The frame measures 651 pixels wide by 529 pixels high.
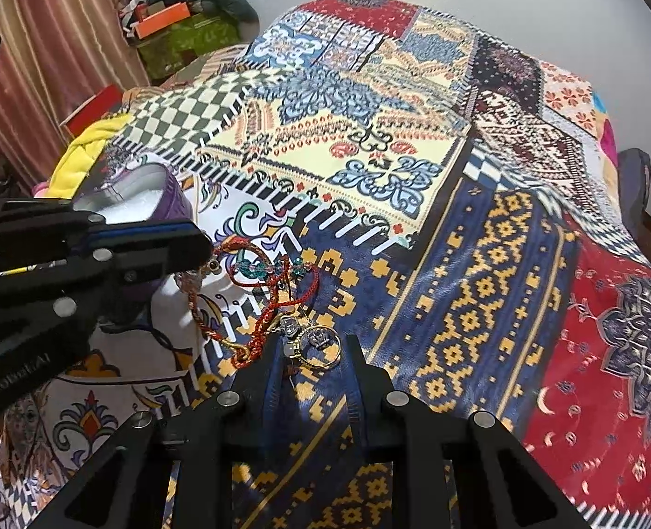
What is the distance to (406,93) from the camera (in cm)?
26.2

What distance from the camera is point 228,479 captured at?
0.052 m

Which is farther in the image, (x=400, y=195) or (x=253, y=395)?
(x=400, y=195)

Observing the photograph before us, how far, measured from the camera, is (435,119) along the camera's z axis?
19.9 centimetres

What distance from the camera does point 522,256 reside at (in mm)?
124

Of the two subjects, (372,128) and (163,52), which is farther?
(163,52)

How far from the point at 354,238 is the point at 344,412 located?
8.3 centimetres

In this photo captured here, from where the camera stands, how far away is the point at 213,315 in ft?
0.460

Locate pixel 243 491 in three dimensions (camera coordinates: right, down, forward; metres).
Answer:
(-0.033, 0.096, 0.091)

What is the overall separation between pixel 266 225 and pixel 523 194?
0.155 m

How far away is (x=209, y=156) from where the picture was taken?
0.191m

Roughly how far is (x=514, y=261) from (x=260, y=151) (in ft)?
0.538

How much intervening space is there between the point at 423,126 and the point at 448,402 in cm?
17.5

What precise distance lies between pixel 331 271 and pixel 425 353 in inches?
2.44

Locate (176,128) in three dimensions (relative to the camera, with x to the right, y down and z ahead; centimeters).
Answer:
(-13.5, -12.8, 21.9)

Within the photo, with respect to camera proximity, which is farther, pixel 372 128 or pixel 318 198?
pixel 372 128

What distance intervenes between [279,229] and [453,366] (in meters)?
0.117

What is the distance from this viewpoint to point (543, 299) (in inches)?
4.64

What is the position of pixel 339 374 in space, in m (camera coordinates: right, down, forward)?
(0.007, 0.051, 0.127)

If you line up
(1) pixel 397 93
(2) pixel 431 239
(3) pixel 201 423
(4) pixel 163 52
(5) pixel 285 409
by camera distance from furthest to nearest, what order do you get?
(4) pixel 163 52 → (1) pixel 397 93 → (2) pixel 431 239 → (5) pixel 285 409 → (3) pixel 201 423

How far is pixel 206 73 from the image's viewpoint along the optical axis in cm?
78.6

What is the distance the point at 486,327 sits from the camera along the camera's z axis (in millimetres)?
123

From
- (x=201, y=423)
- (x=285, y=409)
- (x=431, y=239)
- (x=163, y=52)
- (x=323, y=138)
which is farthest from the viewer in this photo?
(x=163, y=52)
